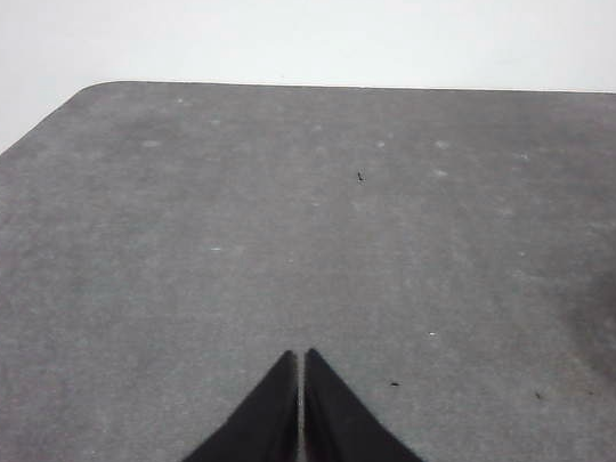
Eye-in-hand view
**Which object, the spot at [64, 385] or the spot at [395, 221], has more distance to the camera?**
the spot at [395, 221]

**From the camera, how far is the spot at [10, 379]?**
around 26.2 cm

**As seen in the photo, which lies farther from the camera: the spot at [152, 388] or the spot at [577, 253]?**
the spot at [577, 253]

